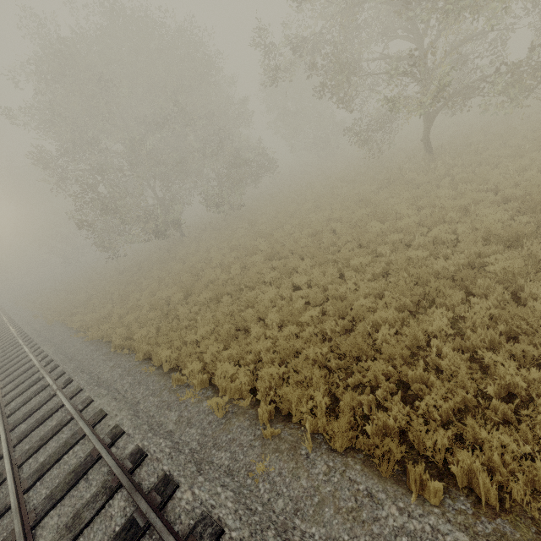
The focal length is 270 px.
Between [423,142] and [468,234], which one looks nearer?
[468,234]

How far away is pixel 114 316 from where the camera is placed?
13.8 meters

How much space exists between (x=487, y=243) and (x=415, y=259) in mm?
1940

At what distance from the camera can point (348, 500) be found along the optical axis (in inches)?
140

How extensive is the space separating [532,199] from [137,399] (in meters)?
12.1

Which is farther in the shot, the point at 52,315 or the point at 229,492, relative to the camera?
the point at 52,315

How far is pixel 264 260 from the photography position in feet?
43.5

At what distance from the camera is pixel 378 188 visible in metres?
15.1

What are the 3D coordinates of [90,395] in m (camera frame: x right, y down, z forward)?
(-5.49, 3.80, 8.23)

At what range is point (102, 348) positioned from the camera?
11.4 metres

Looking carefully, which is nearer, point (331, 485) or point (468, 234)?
point (331, 485)

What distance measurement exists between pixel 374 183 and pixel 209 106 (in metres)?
17.9

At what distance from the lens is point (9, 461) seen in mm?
6645

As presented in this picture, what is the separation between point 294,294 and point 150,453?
547 centimetres

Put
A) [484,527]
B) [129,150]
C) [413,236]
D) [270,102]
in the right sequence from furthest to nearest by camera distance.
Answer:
[270,102] → [129,150] → [413,236] → [484,527]

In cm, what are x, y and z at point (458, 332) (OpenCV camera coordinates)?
(391, 129, 562)

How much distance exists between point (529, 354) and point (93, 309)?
20562 millimetres

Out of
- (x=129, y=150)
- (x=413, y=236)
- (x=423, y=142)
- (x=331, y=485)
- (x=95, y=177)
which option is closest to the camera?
(x=331, y=485)

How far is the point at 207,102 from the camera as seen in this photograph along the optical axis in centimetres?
2477

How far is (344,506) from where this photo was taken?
3.52 m

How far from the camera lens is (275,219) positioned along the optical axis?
61.9 ft

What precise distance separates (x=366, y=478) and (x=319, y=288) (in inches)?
235

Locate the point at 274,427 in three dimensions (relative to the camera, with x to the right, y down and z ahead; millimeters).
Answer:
(70, 2901, 5004)
